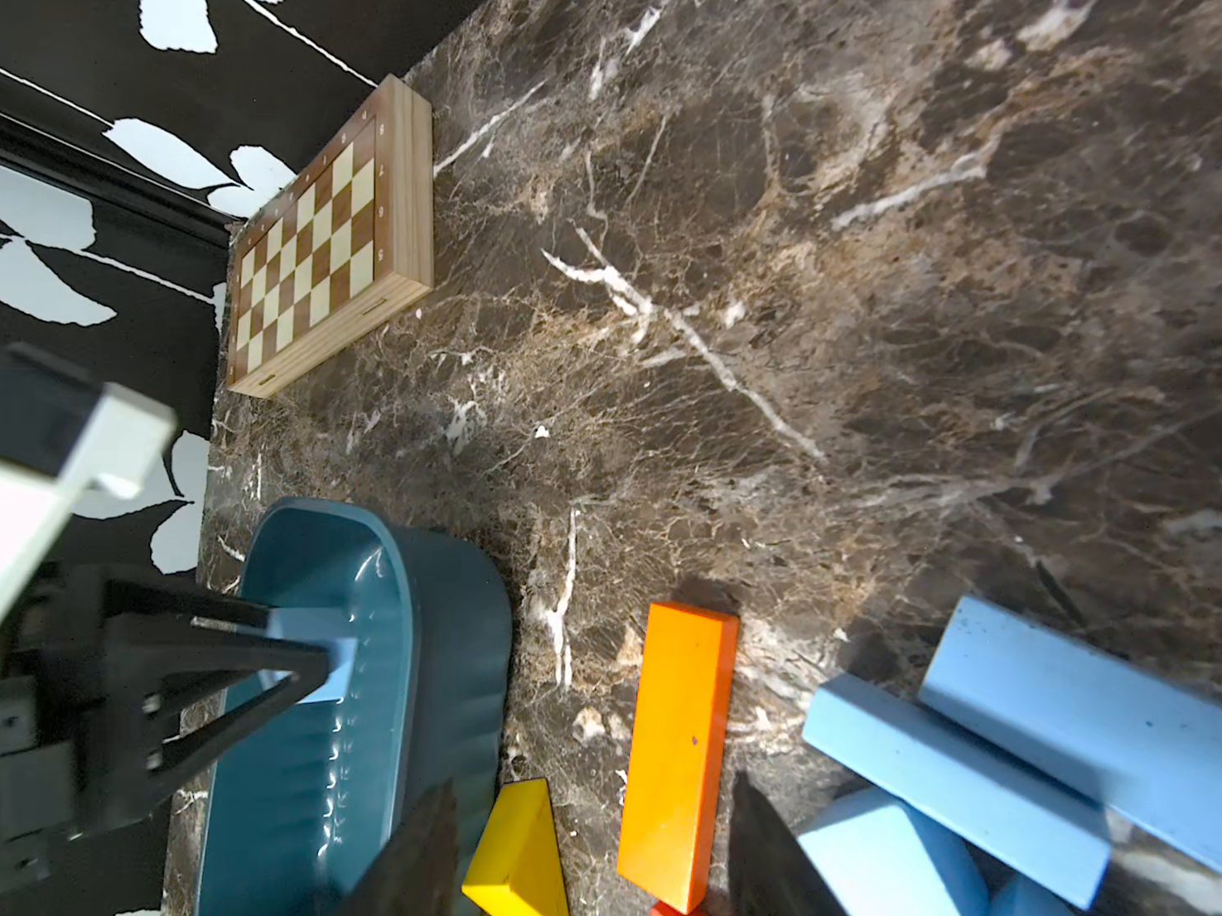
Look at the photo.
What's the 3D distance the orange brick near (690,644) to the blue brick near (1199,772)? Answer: About 11.8 cm.
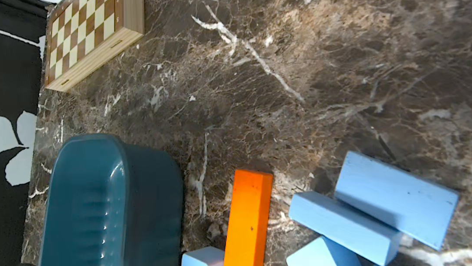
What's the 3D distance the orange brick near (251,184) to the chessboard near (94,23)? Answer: About 32.0 cm.
